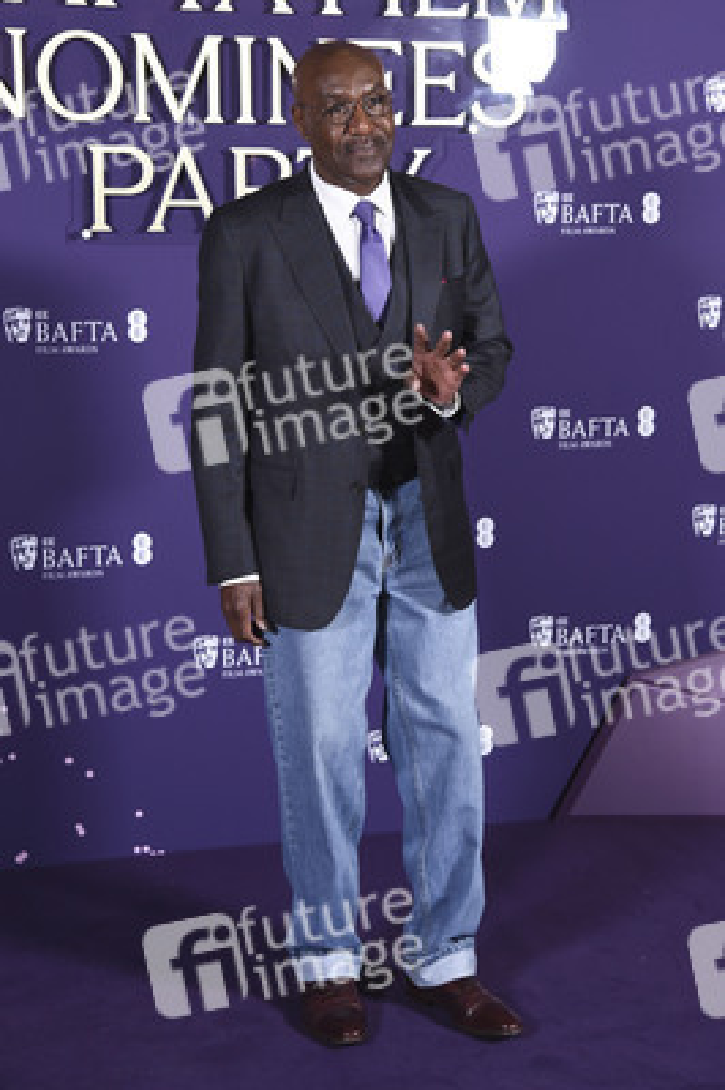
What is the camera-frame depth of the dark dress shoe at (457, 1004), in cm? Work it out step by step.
Edge pixels: (406, 980), (516, 1038)
True size parallel to the image plane ≈ 24.0 cm
Apparent size = √((516 − 406)² + (1038 − 980)²) = 124 px
Focal length ≈ 1660 px
Depth = focal length × true size / apparent size = 1660 × 24.0 / 124 = 321.3 cm
